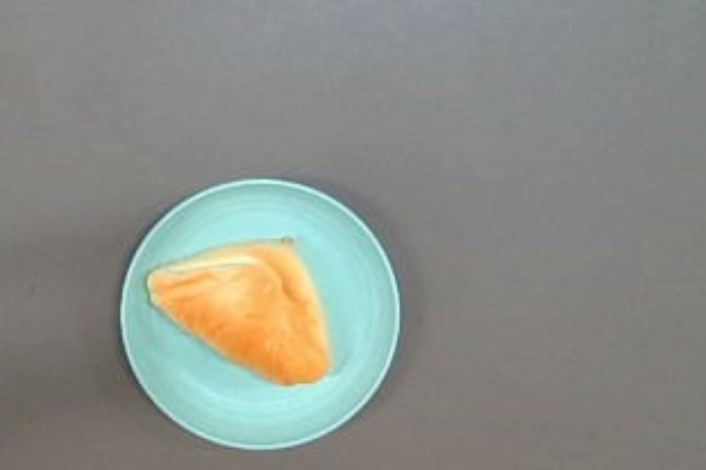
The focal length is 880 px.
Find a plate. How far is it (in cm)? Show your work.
Position in the image: (223, 403)
Edge pixels: (121, 314), (398, 314)
Size in pixels = 398 − 121 = 277 px
Actual size ≈ 20.0 cm
Distance from the camera = focal length × actual size ÷ size in pixels = 880 × 20.0 ÷ 277 = 63.5 cm
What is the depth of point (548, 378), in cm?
65.1
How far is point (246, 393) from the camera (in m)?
0.65
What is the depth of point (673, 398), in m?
0.65
